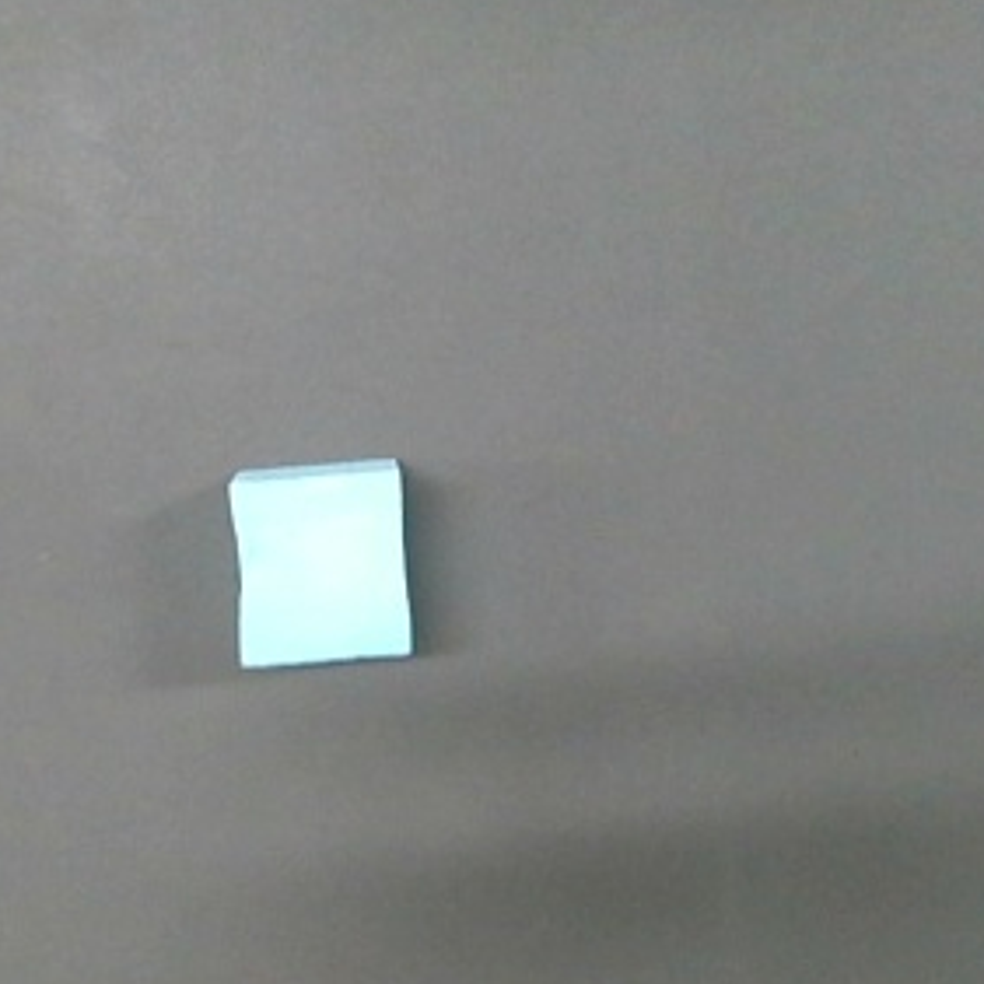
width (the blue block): 5.4 cm
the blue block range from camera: 45.2 cm
